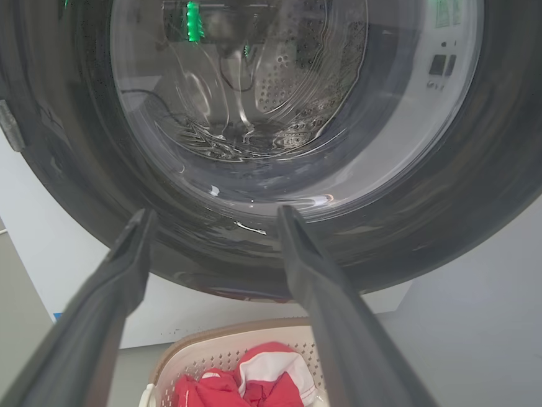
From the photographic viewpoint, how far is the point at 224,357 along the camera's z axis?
1.432 ft

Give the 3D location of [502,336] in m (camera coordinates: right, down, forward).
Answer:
(0.456, 0.263, 0.651)

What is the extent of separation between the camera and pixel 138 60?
278 millimetres

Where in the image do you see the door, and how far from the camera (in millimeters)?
(40, 135), 239 millimeters

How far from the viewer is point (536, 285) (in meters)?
0.778

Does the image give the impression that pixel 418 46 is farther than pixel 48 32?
Yes

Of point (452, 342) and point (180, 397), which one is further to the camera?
point (452, 342)

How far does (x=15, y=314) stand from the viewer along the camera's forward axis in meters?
0.548

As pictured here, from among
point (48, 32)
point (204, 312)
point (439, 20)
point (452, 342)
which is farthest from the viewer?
point (452, 342)

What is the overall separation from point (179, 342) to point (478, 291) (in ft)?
2.237

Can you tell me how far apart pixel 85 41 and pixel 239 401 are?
16.70 inches

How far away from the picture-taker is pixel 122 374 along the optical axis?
19.14 inches

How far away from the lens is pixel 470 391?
554 millimetres

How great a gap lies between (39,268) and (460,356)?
0.721 meters

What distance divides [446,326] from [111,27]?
29.72 inches

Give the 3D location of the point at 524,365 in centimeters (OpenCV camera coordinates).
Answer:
(46.5, 29.9, 60.5)

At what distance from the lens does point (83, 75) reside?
24.0 cm

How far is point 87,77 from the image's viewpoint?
244 mm
